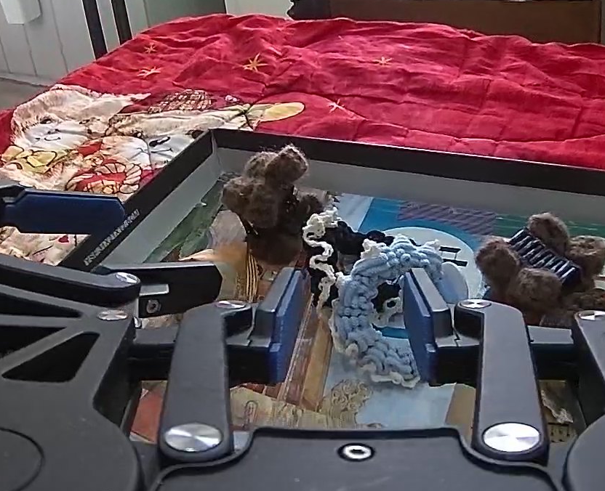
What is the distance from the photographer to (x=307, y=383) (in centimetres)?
22.7

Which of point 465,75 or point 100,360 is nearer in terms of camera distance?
point 100,360

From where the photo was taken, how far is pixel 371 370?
0.709 feet

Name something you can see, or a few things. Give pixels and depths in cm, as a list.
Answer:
- blue crocheted scrunchie (379, 274): 22.4 cm

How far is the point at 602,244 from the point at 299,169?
0.494 feet

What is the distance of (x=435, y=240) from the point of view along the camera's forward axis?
0.283 metres

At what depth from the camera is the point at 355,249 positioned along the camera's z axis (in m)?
0.248

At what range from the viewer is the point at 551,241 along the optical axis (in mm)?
231

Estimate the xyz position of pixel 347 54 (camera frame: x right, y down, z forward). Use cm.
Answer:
(4.4, -19.0, 51.8)

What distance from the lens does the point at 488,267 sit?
0.741 feet

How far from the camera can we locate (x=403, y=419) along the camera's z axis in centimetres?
20.7

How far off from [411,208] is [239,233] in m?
0.099

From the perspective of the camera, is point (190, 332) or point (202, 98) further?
point (202, 98)

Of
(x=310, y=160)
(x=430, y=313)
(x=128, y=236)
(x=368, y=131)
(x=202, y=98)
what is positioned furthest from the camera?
(x=202, y=98)

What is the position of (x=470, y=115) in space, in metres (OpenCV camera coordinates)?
(0.130, -0.098, 0.395)

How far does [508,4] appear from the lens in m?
0.639

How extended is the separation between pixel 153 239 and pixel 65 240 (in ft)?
0.218

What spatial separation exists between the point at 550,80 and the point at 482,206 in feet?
0.693
